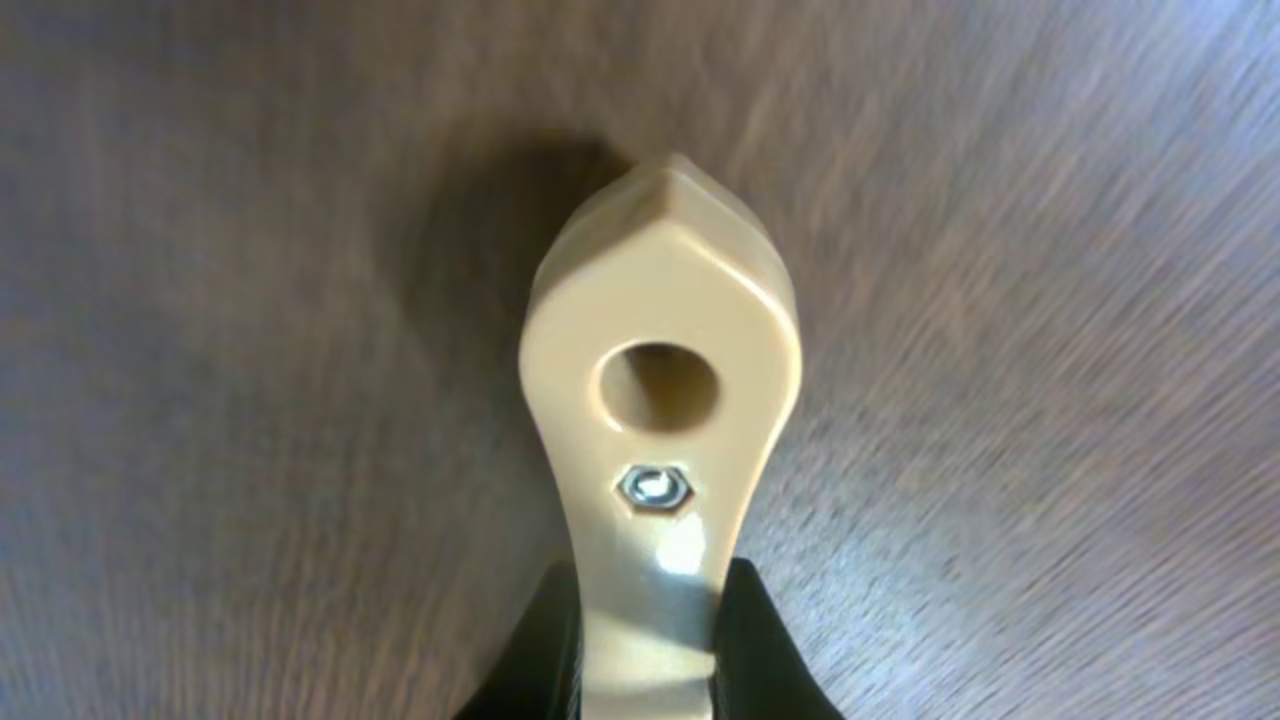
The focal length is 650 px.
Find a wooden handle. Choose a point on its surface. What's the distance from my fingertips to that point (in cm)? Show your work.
Where the fingertips would meet: at (632, 596), depth ≈ 9.5 cm
Wooden handle: at (669, 387), depth ≈ 6.6 cm
Ahead = object depth - fingertip depth = 6.6 - 9.5 = -2.9 cm
Right of the fingertips ≈ 0.4 cm
Down from the fingertips ≈ -3.2 cm
Total distance = √(ahead² + right² + down²) = √((-2.9)² + 0.4² + (-3.2)²) = 4.3 cm
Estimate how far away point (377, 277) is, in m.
0.09
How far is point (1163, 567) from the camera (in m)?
0.10
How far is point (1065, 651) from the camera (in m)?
0.12
